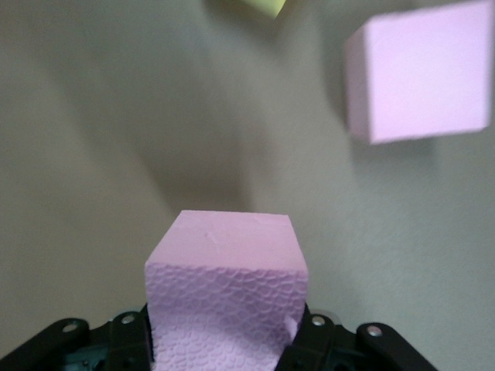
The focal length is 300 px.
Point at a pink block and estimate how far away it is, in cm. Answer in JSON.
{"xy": [227, 272], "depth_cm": 10.5}
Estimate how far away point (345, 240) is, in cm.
24.3
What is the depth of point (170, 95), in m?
0.228
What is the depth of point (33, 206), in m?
0.261
